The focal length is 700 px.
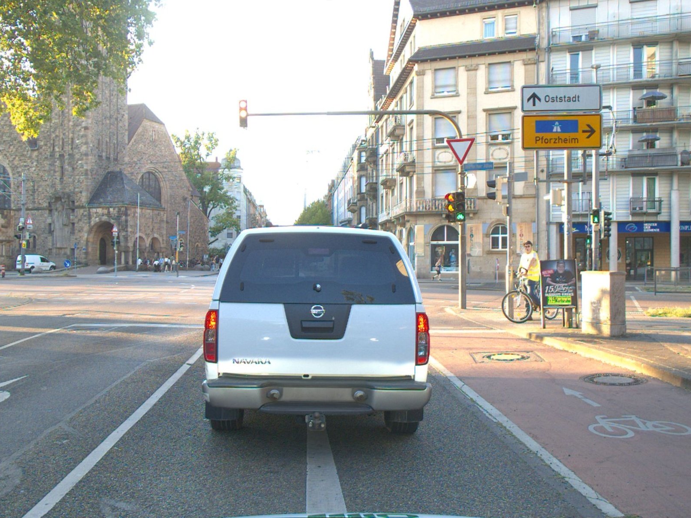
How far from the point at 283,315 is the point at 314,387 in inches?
22.2

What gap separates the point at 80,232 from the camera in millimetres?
75776

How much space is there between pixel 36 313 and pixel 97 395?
12895 mm

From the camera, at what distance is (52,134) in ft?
254

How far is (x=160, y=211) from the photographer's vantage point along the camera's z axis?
259ft

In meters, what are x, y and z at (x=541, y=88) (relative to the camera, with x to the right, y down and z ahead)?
(3.71, -3.08, 13.29)

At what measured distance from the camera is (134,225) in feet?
244

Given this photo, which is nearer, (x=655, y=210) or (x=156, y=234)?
(x=655, y=210)

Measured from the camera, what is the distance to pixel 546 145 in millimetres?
13273

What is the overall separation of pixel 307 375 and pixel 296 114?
16850mm

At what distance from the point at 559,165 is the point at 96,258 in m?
51.3

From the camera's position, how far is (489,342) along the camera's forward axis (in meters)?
12.1

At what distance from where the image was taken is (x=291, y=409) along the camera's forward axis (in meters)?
5.23

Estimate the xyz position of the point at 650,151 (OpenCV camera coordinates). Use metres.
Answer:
(19.89, -6.71, 46.04)

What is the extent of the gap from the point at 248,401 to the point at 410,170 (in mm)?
48407

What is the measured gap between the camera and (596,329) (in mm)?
12060

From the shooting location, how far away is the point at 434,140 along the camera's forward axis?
51.4 meters

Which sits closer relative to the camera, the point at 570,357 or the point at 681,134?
the point at 570,357

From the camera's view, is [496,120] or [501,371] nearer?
[501,371]

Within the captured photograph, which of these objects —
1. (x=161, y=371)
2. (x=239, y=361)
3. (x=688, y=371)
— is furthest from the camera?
(x=161, y=371)

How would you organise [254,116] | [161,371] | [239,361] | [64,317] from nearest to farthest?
[239,361]
[161,371]
[64,317]
[254,116]

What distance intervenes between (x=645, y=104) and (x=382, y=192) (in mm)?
30068

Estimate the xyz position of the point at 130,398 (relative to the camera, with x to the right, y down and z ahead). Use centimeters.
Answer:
(-231, 143, 743)
